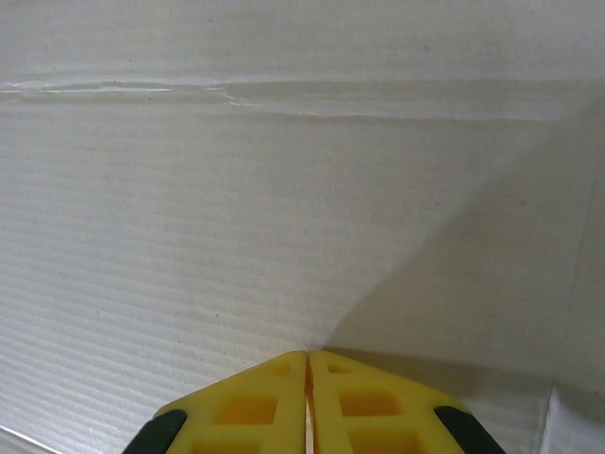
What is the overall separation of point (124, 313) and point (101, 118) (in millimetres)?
59

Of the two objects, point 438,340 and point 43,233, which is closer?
point 438,340

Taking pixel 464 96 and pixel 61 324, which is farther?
pixel 61 324

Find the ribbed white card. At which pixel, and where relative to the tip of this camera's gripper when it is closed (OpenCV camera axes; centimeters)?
(284, 188), offset (-0.6, -4.5, -0.4)

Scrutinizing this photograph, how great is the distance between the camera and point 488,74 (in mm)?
71

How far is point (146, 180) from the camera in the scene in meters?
0.104

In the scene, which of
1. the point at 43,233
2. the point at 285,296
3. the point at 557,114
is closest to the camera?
the point at 557,114

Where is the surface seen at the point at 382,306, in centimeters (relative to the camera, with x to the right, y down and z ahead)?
(1.8, 1.9, 8.6)

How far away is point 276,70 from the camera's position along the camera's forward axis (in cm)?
8.6

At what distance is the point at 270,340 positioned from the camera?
0.320ft

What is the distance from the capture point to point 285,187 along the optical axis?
0.293 feet

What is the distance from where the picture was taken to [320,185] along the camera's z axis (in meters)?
0.086

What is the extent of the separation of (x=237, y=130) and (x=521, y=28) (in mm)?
63

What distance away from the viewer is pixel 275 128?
88mm

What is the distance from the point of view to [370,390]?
0.234ft

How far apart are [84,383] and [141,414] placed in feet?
0.082

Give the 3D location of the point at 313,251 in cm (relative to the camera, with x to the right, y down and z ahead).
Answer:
(0.2, 0.6, 8.9)

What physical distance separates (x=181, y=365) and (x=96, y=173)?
0.063 m
